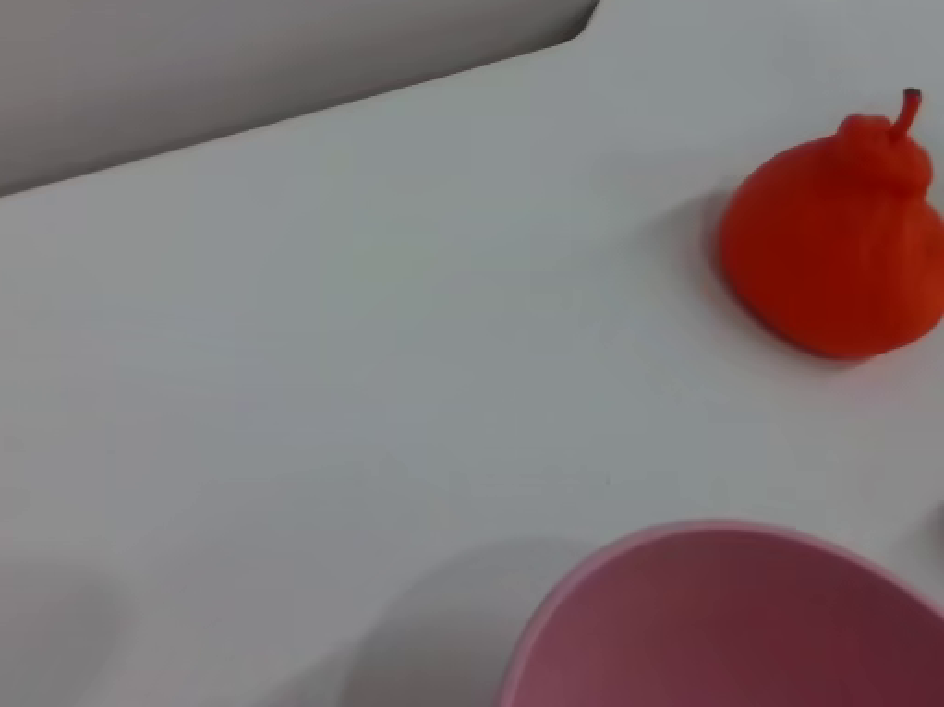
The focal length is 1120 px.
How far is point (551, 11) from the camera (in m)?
0.528
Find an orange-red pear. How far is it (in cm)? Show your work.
Pixel: (837, 242)
Edges: (801, 144), (897, 348)
Size in pixels = sqrt((897 - 801)^2 + (348 - 144)^2) = 225 px
Physical size ≈ 8.2 cm
Depth = focal length * physical size / size in pixels = 1120 * 8.2 / 225 = 40.8 cm
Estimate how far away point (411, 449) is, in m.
0.346
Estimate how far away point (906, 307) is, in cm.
39.8
